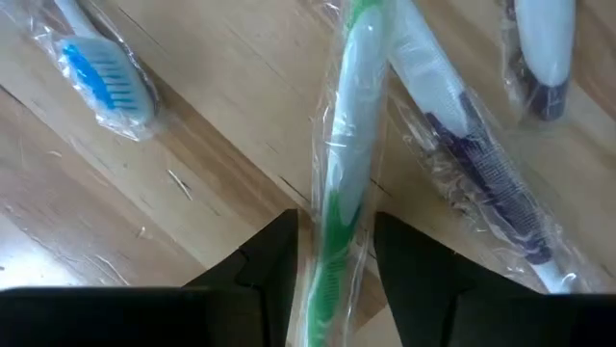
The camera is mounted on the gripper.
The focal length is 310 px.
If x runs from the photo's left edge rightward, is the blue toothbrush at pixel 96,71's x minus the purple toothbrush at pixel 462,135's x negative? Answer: Yes.
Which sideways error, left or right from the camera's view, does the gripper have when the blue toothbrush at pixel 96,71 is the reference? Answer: Right.
